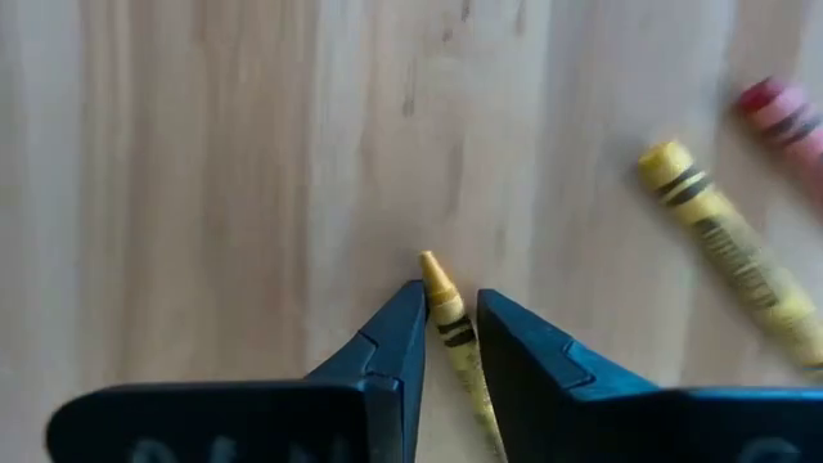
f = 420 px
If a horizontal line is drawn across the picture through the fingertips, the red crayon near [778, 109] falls above it.
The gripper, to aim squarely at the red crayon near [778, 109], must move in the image up.
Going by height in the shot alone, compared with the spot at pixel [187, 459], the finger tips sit higher.
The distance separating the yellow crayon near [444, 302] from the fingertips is 0.008 meters.
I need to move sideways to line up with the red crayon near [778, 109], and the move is 0.074 meters to the right.
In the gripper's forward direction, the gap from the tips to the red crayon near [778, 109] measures 0.006 meters.
